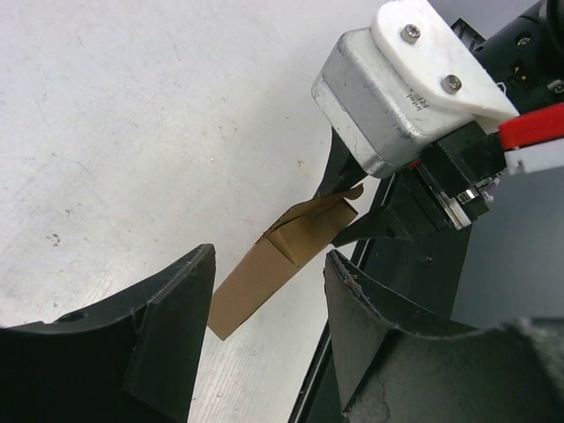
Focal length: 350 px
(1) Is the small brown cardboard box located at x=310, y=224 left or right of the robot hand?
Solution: Going by the photo, right.
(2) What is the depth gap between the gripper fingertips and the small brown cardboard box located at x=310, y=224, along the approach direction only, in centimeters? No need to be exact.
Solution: Approximately 6 cm.
